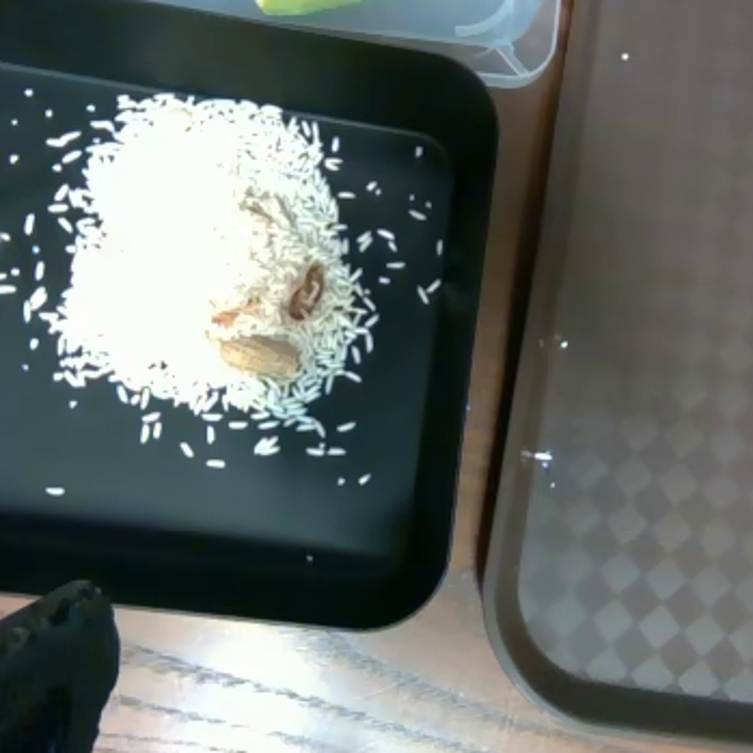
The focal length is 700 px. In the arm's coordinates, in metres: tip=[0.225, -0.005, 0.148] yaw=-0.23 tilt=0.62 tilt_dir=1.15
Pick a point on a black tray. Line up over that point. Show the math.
Black tray: pixel (249, 540)
Spot straight below the gripper: (378, 528)
Gap right in the image ≈ -0.044 m
Gap up in the image ≈ -0.003 m
Image right, in the arm's axes = (cos(yaw), sin(yaw)) = (cos(-0.23), sin(-0.23)) = (0.974, -0.228)
Image up, in the arm's axes = (-sin(yaw), cos(yaw)) = (0.228, 0.974)
Move = gap right × image right + gap up × image up = -0.044 × (0.974, -0.228) + (-0.003) × (0.228, 0.974) = (-0.044, 0.007) m
New position = tip + move = (0.225, -0.005) + (-0.044, 0.007) = (0.181, 0.002) m
Distance to move = √((-0.044)² + 0.007²) = 0.045 m
Lined up before the move (within 0.02 m)? 0.045 ≥ 0.02, so no
